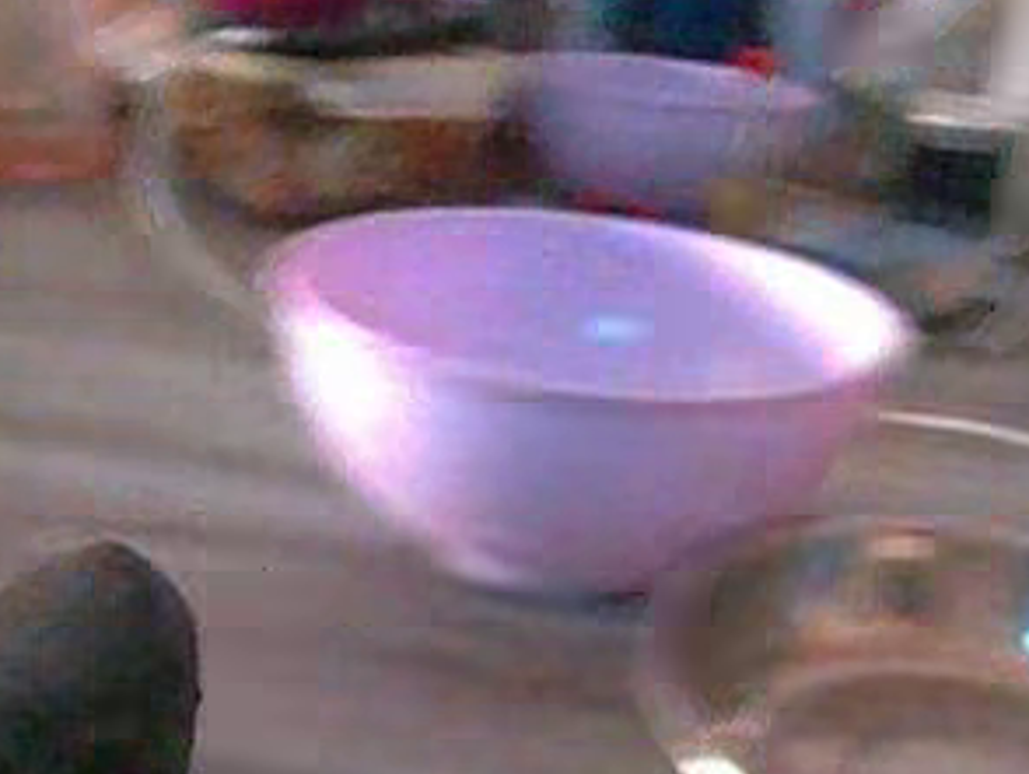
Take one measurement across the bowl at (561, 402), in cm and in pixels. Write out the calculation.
Actual size ~ 12.3 cm
Endpoints: (299, 402), (869, 402)
Size in the image = 869 - 299 = 570 px
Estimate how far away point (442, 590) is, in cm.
32.6
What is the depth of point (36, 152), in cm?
64.8
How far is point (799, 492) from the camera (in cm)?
30.8
